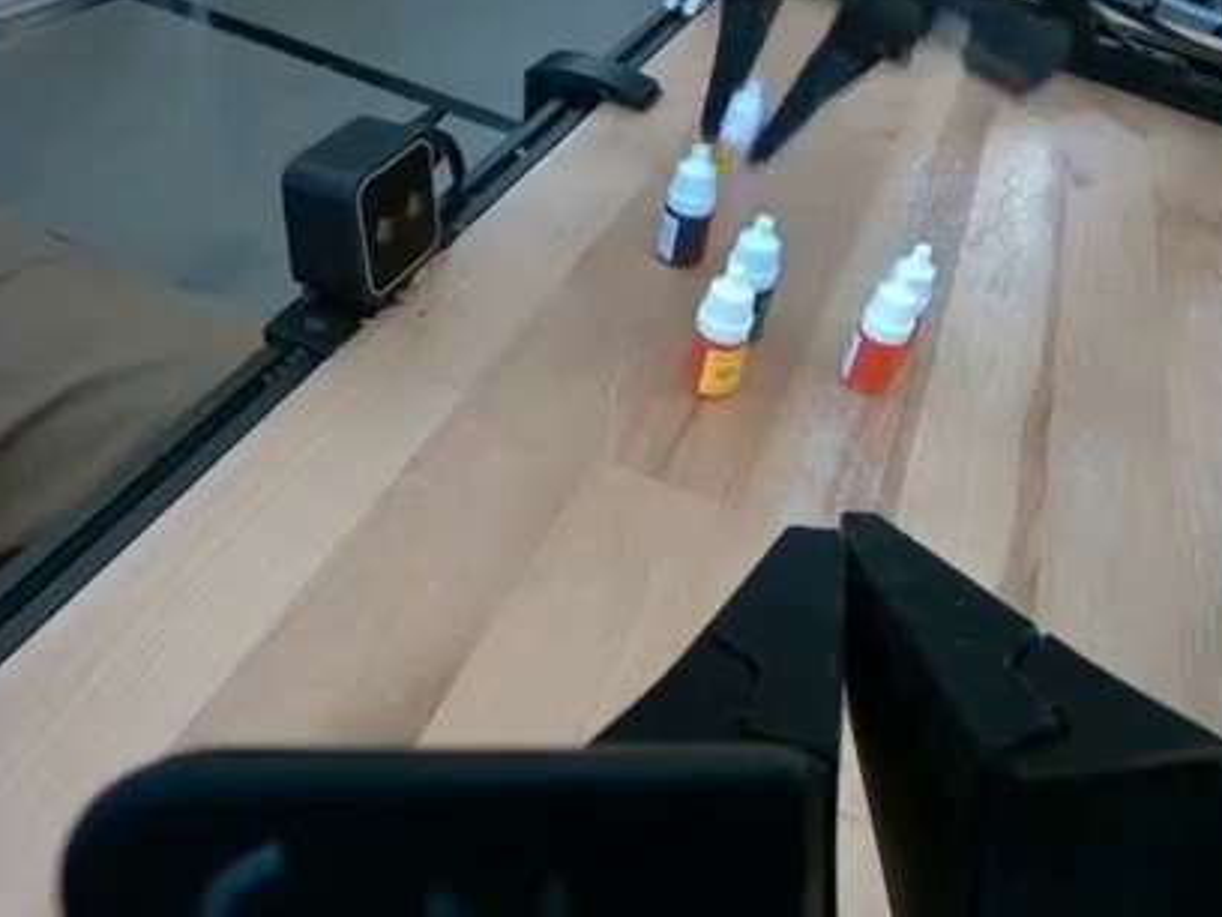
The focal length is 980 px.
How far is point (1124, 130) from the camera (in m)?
0.576
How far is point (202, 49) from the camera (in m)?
2.009
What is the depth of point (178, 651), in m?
0.227
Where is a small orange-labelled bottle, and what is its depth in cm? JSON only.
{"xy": [723, 322], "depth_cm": 30.8}
